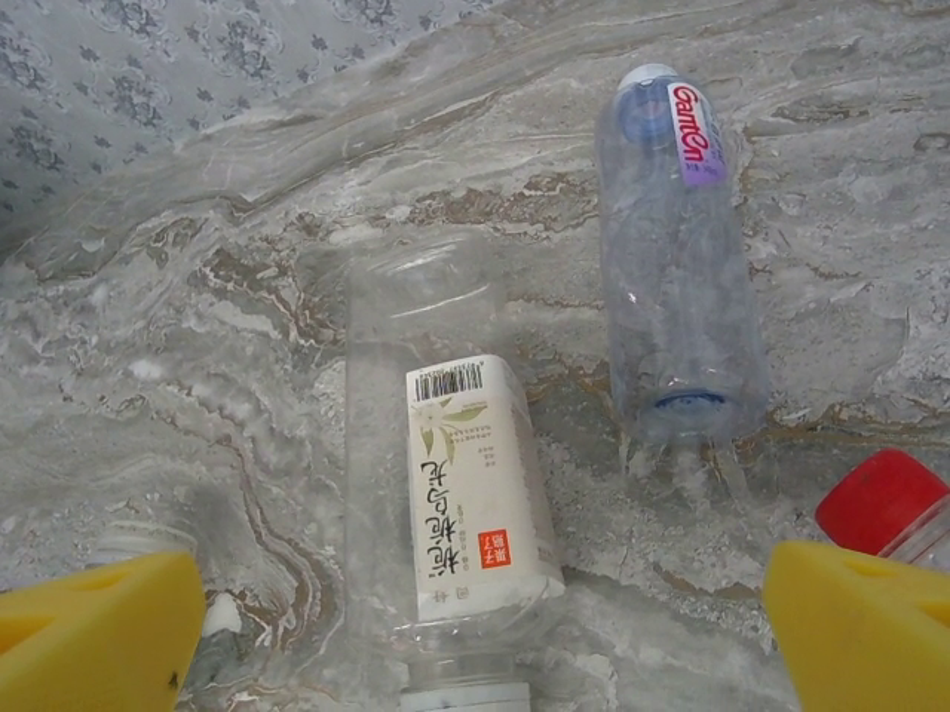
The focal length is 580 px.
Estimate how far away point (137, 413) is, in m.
0.344
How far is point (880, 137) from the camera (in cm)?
26.0
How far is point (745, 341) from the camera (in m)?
0.194
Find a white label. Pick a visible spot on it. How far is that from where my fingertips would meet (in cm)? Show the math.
Where the fingertips would meet: pixel (483, 576), depth ≈ 9.3 cm
White label: pixel (483, 533), depth ≈ 18.2 cm
Forward = object depth − fingertip depth = 18.2 − 9.3 = 8.9 cm
Right of the fingertips ≈ 0.1 cm
Down from the fingertips ≈ 2.0 cm
Distance = √(forward² + right² + down²) = √(8.9² + 0.1² + 2.0²) = 9.1 cm
